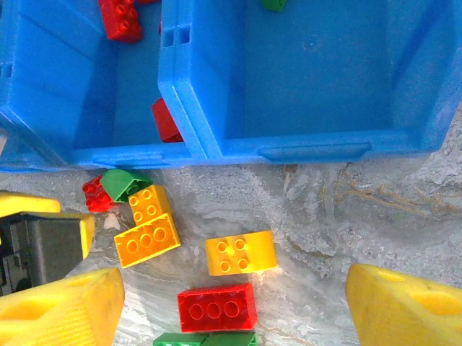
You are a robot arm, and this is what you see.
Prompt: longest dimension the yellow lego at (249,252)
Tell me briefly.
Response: Looks like 59 mm.

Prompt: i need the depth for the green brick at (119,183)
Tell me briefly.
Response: 269 mm.

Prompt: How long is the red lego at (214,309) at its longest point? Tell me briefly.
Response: around 66 mm

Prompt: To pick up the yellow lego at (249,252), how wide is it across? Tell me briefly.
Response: That'd be about 30 mm.

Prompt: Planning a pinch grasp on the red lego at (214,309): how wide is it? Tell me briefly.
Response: Probably around 35 mm.

